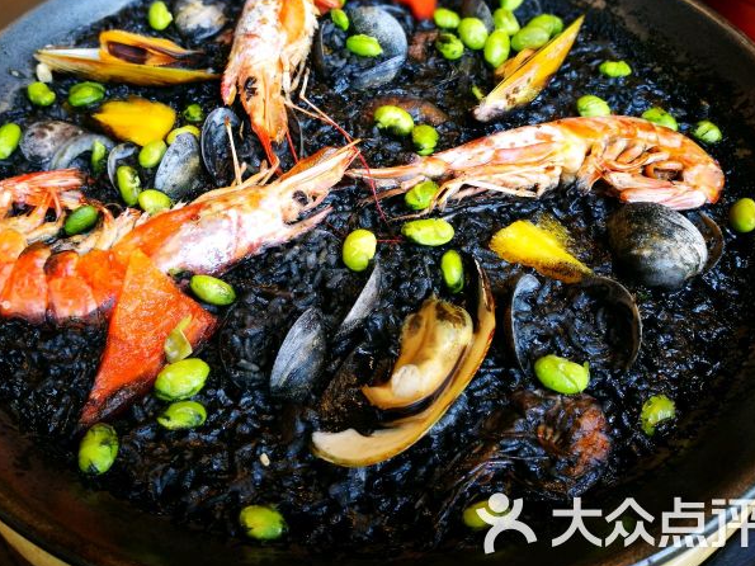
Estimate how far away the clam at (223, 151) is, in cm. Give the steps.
Endpoints: (206, 116), (233, 181)
Real size ≈ 2.8 cm
Size in pixels = √((233 − 206)² + (181 − 116)²) = 70 px
Focal length ≈ 690 px
Distance from the camera = focal length × real size ÷ size in pixels = 690 × 2.8 ÷ 70 = 27.6 cm
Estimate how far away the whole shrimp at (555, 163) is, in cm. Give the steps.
Endpoints: (347, 172), (724, 172)
Real size ≈ 13.2 cm
Size in pixels = 724 − 347 = 377 px
Distance from the camera = focal length × real size ÷ size in pixels = 690 × 13.2 ÷ 377 = 24.2 cm
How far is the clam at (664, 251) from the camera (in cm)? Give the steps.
Endpoints: (609, 245), (708, 245)
Real size ≈ 3.4 cm
Size in pixels = 708 − 609 = 99 px
Distance from the camera = focal length × real size ÷ size in pixels = 690 × 3.4 ÷ 99 = 23.7 cm
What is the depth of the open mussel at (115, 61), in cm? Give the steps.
Endpoints: (35, 53), (219, 75)
Real size ≈ 8.9 cm
Size in pixels = √((219 − 35)² + (75 − 53)²) = 185 px
Distance from the camera = focal length × real size ÷ size in pixels = 690 × 8.9 ÷ 185 = 33.2 cm
